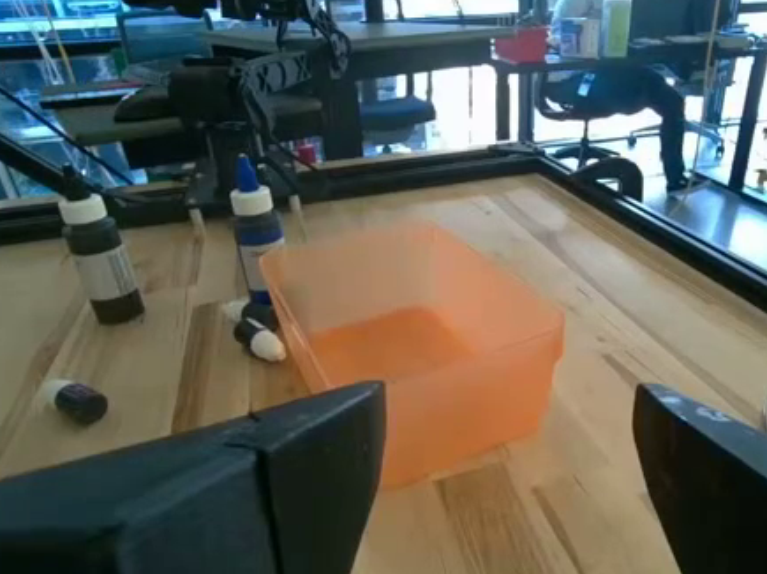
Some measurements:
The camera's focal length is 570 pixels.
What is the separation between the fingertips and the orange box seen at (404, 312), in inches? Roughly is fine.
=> From the fingertips, the distance to the orange box seen at (404, 312) comes to 13 in.
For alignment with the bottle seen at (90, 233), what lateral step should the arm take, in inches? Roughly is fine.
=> Relative to the jaws, the side-to-side position of the bottle seen at (90, 233) is 11 in left.
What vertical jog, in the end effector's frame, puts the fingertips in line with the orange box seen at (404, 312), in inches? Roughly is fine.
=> In the gripper's own frame, the vertical correction needed to align with the orange box seen at (404, 312) is 4 in down.
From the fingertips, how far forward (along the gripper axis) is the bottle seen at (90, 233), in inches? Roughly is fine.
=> The along-axis distance from the fingertips to the bottle seen at (90, 233) works out to 12 in.
